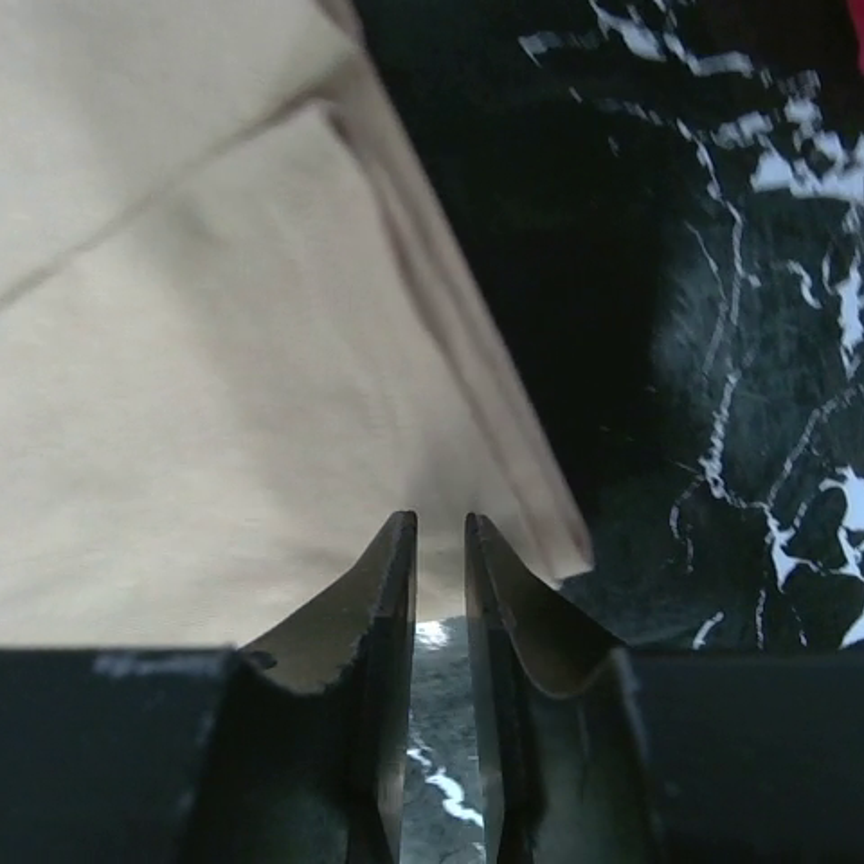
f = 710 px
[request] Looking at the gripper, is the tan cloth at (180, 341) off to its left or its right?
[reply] Left.
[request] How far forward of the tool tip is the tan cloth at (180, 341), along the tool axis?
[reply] 3.9 cm.
